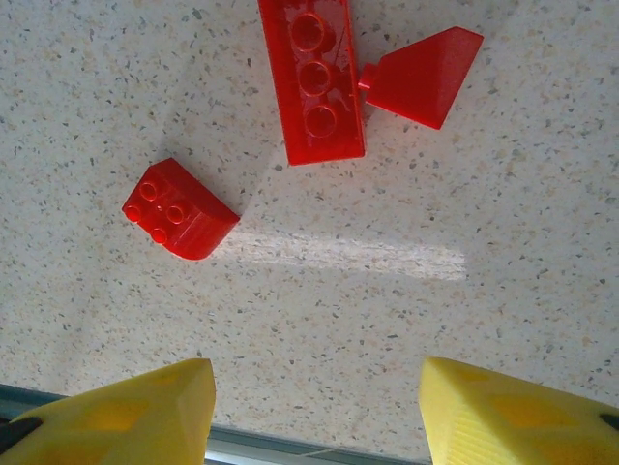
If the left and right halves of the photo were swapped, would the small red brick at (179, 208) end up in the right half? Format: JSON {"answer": "yes"}
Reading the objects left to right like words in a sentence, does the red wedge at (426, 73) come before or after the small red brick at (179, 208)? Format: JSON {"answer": "after"}
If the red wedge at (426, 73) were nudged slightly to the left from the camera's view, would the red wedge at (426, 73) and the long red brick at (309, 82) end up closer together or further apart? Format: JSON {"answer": "closer together"}
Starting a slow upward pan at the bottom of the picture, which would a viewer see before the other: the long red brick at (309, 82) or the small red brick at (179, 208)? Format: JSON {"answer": "the small red brick"}
